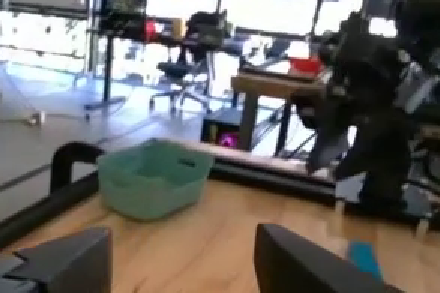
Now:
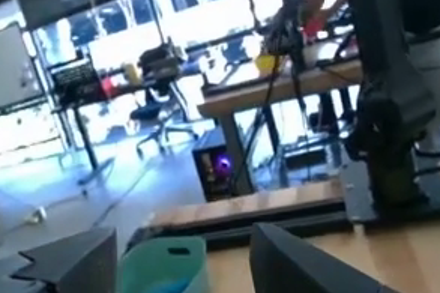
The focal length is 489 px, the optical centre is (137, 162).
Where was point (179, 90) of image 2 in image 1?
[213, 63]
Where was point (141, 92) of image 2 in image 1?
[177, 49]
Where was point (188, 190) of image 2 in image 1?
hidden
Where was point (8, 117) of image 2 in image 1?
[42, 19]
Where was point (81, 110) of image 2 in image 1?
[115, 41]
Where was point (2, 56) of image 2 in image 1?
out of view
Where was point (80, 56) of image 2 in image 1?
out of view
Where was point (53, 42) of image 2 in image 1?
out of view
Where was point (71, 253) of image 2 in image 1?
on the gripper
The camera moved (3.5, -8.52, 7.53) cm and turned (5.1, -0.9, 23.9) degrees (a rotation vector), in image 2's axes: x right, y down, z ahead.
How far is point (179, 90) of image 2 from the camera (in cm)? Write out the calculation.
Match in image 1: (213, 63)
Lens distortion: small
With the camera's turn undone = (213, 63) rotated by (-5.1, 0.9, -23.9) degrees = (182, 83)
Shift in y = 83 - 90 = -7 px, too small to triangulate
Depth by eye ~ 439.2 cm
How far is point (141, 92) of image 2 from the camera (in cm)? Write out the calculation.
Match in image 1: (177, 49)
Lens distortion: small
With the camera's turn undone = (177, 49) rotated by (-5.1, 0.9, -23.9) degrees = (144, 85)
Shift in y = 85 - 92 = -7 px, too small to triangulate
Depth by eye ~ 430.6 cm
